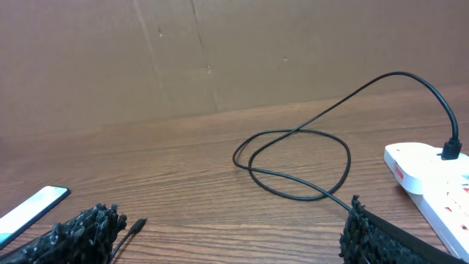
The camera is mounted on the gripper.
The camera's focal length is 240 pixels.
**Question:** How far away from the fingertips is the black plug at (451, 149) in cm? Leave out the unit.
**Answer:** 30.3

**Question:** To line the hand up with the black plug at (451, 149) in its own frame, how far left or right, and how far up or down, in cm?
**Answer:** right by 24.7, down by 5.9

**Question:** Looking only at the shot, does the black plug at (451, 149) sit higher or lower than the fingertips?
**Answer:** higher

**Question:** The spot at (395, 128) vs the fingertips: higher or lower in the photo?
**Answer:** higher

